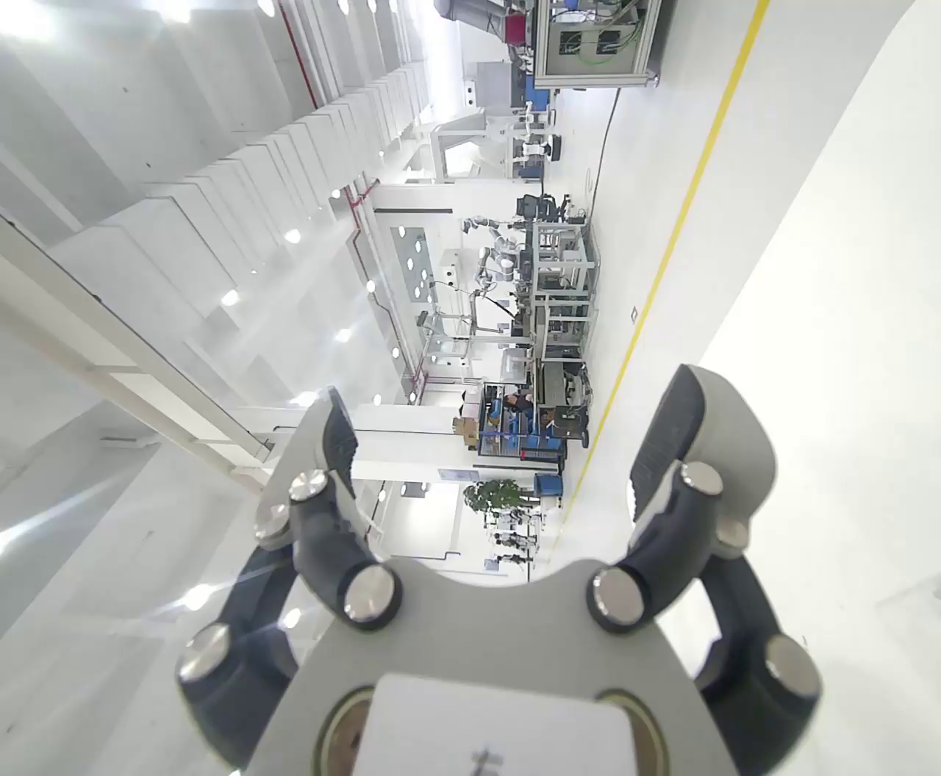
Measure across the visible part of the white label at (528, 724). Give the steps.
Real size ≈ 3.5 cm
Endpoints: (366, 724), (629, 724)
Size in the image = 629 − 366 = 263 px
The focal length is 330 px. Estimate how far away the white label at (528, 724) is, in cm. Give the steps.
Depth = focal length × real size / size in the image = 330 × 3.5 / 263 = 4.4 cm
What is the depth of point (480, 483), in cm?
572.2
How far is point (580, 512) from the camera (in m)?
4.37
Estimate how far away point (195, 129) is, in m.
3.31
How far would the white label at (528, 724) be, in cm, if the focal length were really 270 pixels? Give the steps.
Depth = focal length × real size / size in the image = 270 × 3.5 / 263 = 3.6 cm
